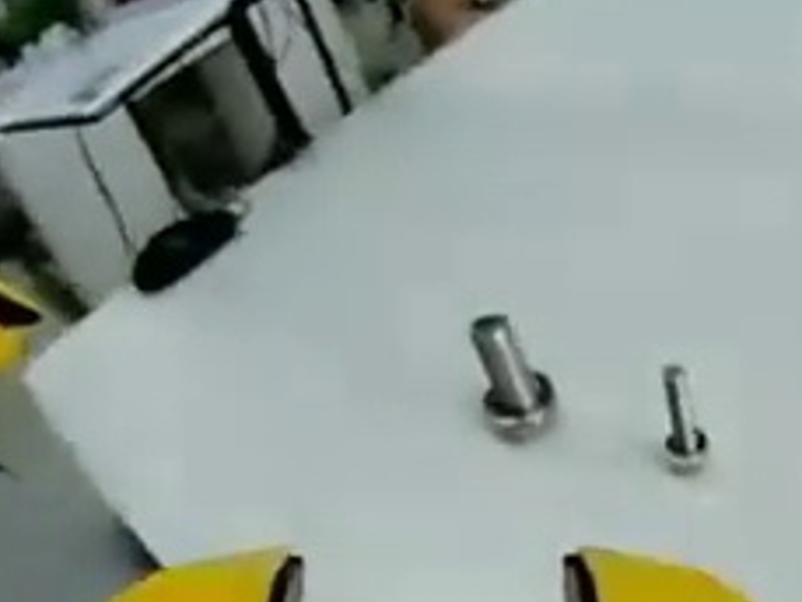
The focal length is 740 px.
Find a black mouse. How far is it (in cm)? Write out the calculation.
Pixel: (180, 246)
Opposite edges: (133, 282), (229, 211)
Apparent size = √((229 − 133)² + (282 − 211)²) = 119 px
Real size ≈ 11.2 cm
Depth = focal length × real size ÷ apparent size = 740 × 11.2 ÷ 119 = 69.6 cm
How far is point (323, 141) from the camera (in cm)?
79.7
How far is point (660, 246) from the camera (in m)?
0.435
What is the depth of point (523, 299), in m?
0.444
